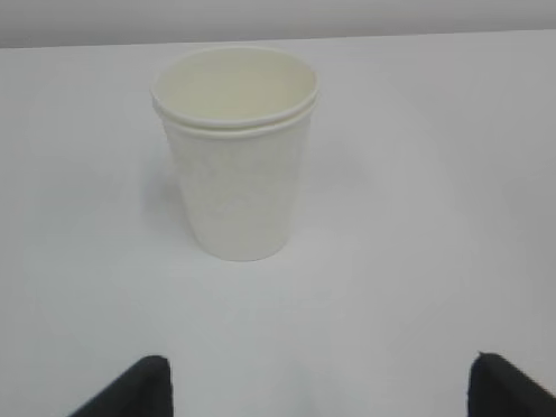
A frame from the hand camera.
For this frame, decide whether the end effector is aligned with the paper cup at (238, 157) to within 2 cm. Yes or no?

no

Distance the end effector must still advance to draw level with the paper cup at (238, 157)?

around 12.5 cm

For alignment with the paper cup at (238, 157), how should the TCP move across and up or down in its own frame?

left 3.3 cm and up 2.7 cm

